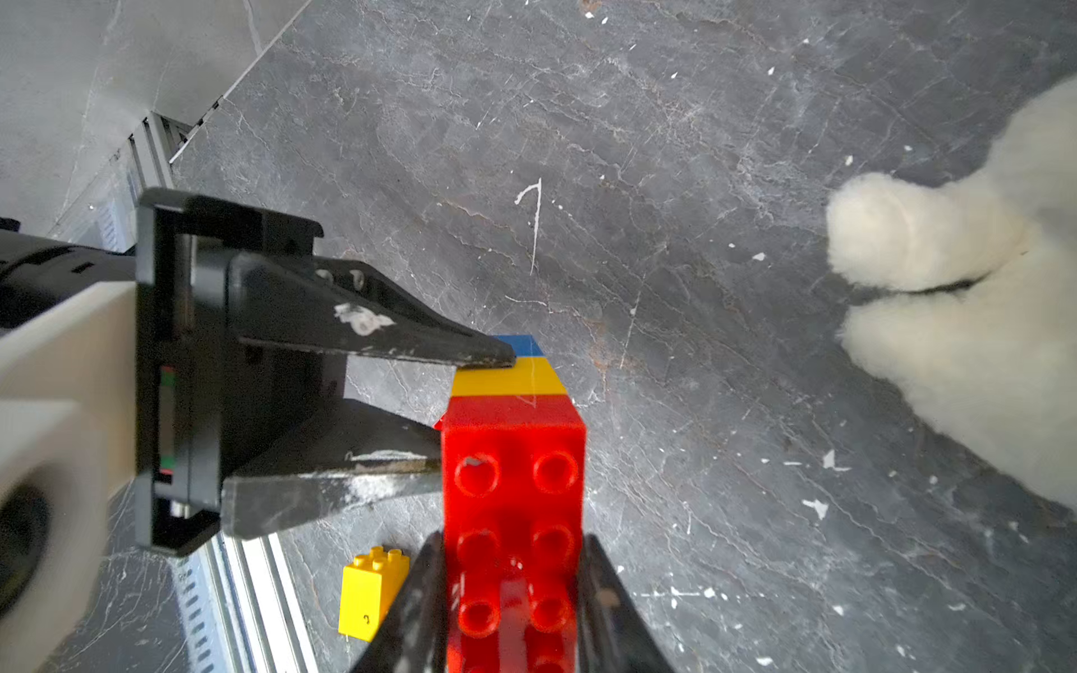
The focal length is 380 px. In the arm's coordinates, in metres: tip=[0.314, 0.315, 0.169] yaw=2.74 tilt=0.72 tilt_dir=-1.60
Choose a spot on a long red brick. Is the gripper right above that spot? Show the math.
Long red brick: pixel (513, 483)
Spot straight below the gripper: (521, 552)
Error right in the image ≈ 0.004 m
Error up in the image ≈ 0.018 m
Image right, in the arm's axes = (cos(yaw), sin(yaw)) = (cos(2.74), sin(2.74)) = (-0.920, 0.391)
Image up, in the arm's axes = (-sin(yaw), cos(yaw)) = (-0.391, -0.920)
Move = error right × image right + error up × image up = 0.004 × (-0.920, 0.391) + 0.018 × (-0.391, -0.920) = (-0.011, -0.015) m
Goal = tip + move = (0.314, 0.315) + (-0.011, -0.015) = (0.303, 0.300) m
Distance to move = √((-0.011)² + (-0.015)²) = 0.019 m
Lined up (within 0.02 m)? 0.019 < 0.02, so yes
